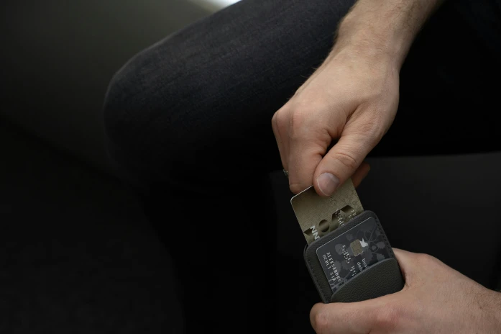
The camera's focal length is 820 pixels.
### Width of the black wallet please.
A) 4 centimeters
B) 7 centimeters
B) 7 centimeters

